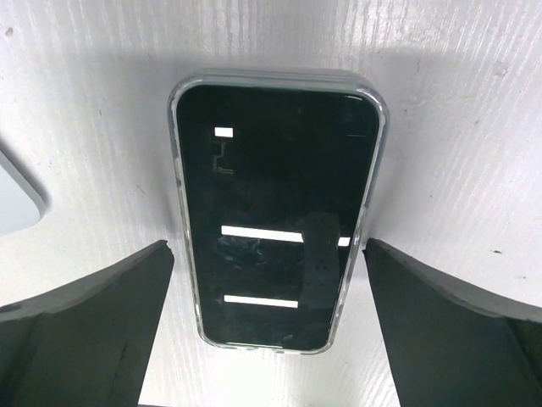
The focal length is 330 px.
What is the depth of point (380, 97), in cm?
10.8
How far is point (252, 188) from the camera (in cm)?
13.0
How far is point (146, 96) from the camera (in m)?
0.121
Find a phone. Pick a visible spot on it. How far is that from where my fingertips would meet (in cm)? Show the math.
Where the fingertips would meet: pixel (268, 247), depth ≈ 14.9 cm
Phone: pixel (277, 150), depth ≈ 12.0 cm
Forward = object depth - fingertip depth = 12.0 - 14.9 = -2.9 cm
Right of the fingertips ≈ 0.3 cm
Down from the fingertips ≈ -3.8 cm
Distance = √(forward² + right² + down²) = √((-2.9)² + 0.3² + (-3.8)²) = 4.8 cm
